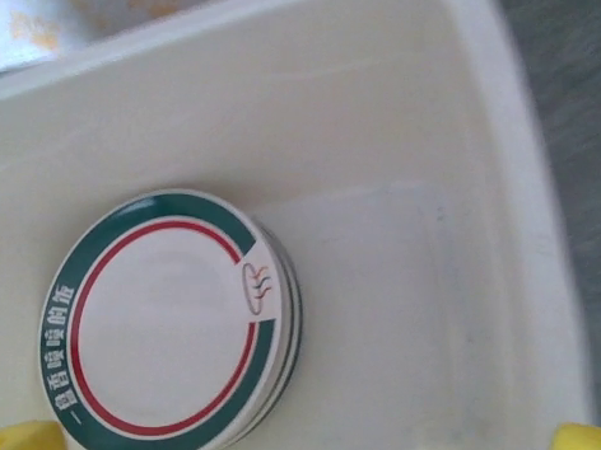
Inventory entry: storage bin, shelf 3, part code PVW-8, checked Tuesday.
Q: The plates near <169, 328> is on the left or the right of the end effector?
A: left
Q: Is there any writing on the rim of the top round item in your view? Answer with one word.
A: Yes
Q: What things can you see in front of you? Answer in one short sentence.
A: I can see a stack of round white plate-like items with green and red rims inside a white bin, and yellow gripper tips at the bottom corners.
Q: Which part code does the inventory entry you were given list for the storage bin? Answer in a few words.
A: Part code PVW-8
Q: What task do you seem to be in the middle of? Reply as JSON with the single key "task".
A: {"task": "picking up or stacking round items in a bin"}
